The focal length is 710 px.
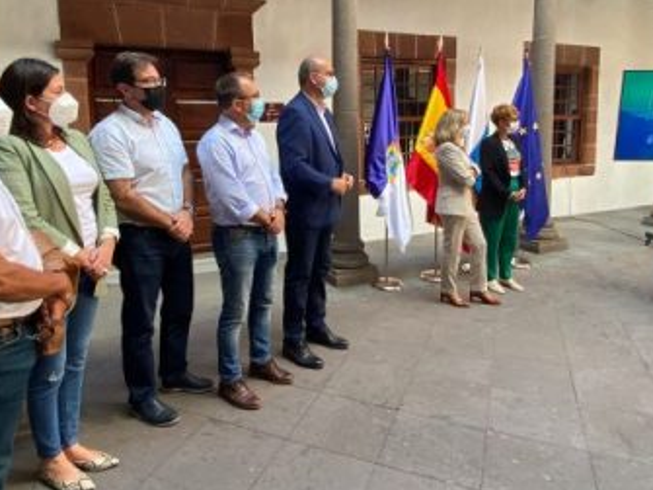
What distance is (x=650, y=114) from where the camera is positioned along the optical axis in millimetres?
7133

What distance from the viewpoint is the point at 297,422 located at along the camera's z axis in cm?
322

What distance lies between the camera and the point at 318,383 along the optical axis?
370 cm

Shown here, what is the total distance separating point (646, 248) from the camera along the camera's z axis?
7.51 meters

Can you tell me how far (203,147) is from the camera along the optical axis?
3375 mm

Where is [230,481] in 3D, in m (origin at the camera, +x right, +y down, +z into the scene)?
(-0.37, 0.91, 2.70)

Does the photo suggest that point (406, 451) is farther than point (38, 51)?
No

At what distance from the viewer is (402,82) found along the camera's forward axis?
27.0ft

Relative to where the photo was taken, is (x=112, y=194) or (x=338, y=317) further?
(x=338, y=317)

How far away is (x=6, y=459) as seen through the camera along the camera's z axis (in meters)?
1.91

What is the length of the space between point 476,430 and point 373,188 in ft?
8.92

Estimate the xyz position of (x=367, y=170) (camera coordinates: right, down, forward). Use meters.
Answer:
(0.32, -0.58, 5.53)

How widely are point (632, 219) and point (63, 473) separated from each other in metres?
8.62

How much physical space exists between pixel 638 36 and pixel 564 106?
1566 millimetres

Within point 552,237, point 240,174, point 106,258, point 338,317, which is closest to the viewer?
point 106,258

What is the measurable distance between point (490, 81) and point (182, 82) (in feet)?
13.6

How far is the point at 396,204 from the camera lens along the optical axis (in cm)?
575

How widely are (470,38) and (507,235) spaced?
3695 millimetres

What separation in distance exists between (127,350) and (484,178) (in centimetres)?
318

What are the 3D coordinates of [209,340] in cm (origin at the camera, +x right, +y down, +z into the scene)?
(-74, 61, 446)

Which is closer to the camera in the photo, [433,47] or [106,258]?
[106,258]

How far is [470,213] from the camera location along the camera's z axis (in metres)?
5.14

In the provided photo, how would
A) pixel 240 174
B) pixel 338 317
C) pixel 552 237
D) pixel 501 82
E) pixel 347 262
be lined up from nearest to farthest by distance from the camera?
pixel 240 174 < pixel 338 317 < pixel 347 262 < pixel 552 237 < pixel 501 82
